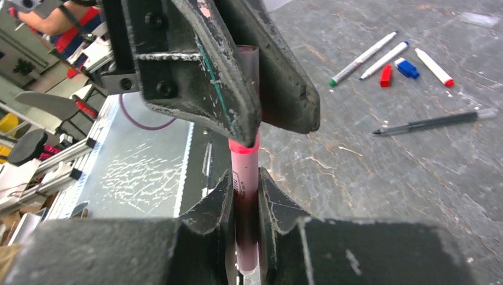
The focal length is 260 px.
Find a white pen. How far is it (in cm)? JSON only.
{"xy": [400, 47], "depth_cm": 37.2}
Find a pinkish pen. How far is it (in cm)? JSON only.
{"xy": [243, 154], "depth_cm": 10.5}
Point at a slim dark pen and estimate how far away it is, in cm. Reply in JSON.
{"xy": [468, 117], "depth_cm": 27.4}
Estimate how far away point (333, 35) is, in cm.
48.0
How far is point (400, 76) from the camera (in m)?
0.353
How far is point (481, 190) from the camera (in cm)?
23.9
